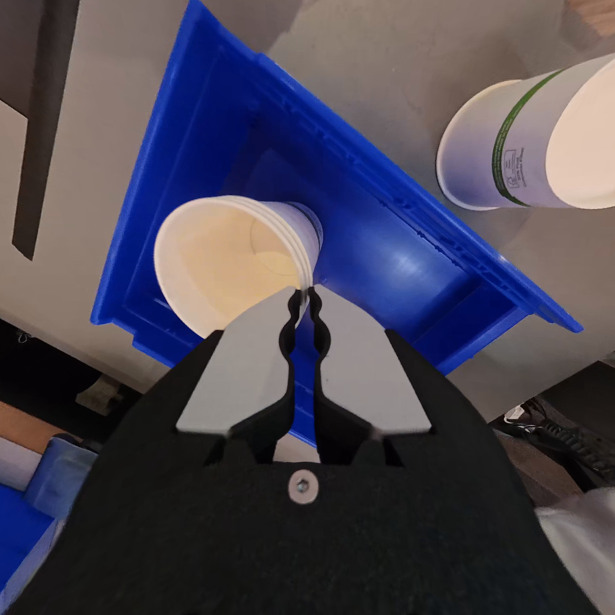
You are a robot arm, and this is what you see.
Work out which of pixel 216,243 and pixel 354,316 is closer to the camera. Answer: pixel 354,316
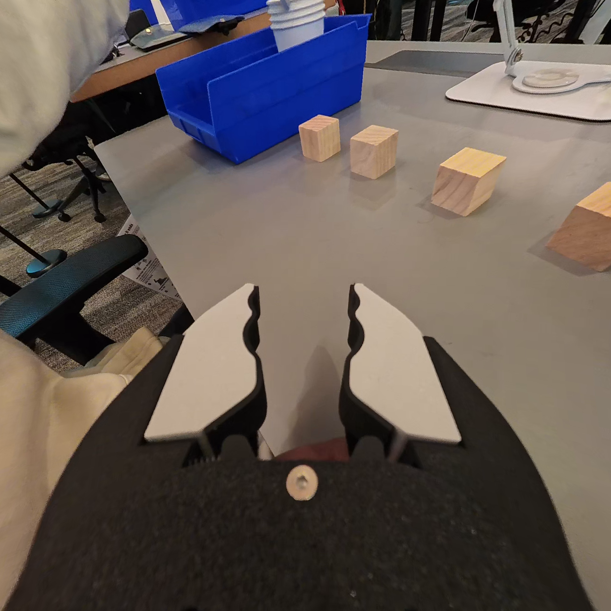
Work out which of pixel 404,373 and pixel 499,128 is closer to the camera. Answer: pixel 404,373
